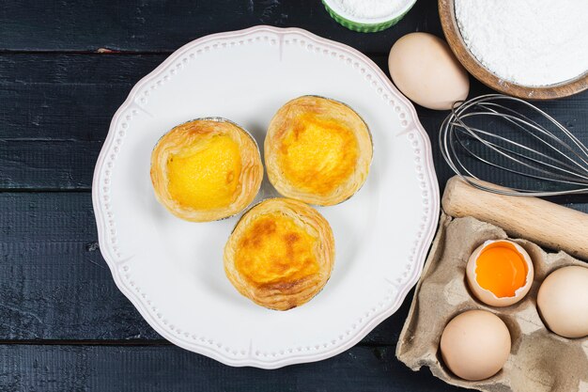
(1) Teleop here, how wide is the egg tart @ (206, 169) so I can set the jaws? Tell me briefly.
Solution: Just about 0.070 m.
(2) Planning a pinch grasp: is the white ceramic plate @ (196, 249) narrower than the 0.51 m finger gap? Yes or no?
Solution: yes
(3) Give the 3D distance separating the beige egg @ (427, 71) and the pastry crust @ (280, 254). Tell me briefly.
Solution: Looks like 0.152 m.
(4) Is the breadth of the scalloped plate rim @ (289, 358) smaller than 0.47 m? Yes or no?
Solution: yes
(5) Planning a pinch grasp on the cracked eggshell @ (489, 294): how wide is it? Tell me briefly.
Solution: Just about 0.043 m.
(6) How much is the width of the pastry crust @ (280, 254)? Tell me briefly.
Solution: Around 0.070 m, I'd say.
